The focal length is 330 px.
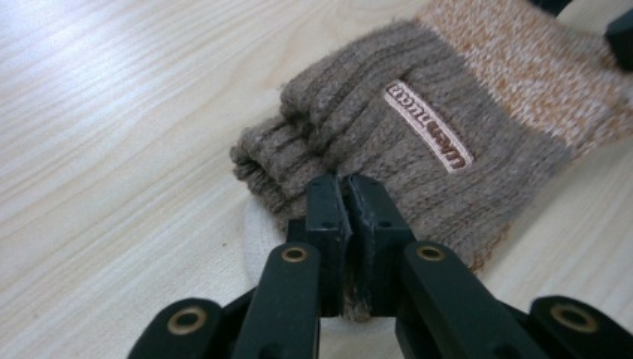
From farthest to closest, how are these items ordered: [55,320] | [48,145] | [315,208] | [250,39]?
[250,39], [48,145], [55,320], [315,208]

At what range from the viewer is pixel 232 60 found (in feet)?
0.623

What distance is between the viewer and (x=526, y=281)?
0.140 meters

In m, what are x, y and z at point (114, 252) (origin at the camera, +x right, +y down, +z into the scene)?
(-0.088, 0.031, 0.140)

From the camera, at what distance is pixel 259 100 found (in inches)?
7.00

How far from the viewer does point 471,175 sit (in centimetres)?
10.2

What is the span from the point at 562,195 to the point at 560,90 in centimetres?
5.4

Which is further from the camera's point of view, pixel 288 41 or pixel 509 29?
pixel 288 41

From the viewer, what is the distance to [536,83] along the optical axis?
137mm

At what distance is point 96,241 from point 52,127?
7.1 cm

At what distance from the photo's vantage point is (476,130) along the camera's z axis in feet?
0.423

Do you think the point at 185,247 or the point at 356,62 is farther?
the point at 185,247

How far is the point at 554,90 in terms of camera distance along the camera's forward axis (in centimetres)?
13.6

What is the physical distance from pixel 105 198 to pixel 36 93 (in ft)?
0.267

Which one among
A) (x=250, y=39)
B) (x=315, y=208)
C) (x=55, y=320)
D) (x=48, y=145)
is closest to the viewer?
(x=315, y=208)

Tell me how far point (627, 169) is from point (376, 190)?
0.162 metres

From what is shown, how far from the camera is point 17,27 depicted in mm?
196

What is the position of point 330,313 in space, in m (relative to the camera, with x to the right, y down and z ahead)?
(0.003, 0.031, 0.076)

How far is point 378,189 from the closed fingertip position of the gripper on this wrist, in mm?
24

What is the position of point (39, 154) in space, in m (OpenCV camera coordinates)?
(-0.138, -0.012, 0.159)

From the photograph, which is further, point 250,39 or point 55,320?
point 250,39

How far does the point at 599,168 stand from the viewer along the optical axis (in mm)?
166

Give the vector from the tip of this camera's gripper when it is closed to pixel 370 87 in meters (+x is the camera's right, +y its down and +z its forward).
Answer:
(0.008, -0.037, -0.010)

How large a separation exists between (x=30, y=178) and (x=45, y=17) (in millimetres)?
116

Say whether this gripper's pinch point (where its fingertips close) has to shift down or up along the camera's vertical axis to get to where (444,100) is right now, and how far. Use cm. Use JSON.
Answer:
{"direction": "up", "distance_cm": 3.5}

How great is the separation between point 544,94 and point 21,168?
24.2 cm

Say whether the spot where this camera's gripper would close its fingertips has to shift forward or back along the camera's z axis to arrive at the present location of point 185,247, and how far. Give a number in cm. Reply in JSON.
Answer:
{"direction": "forward", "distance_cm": 2.9}
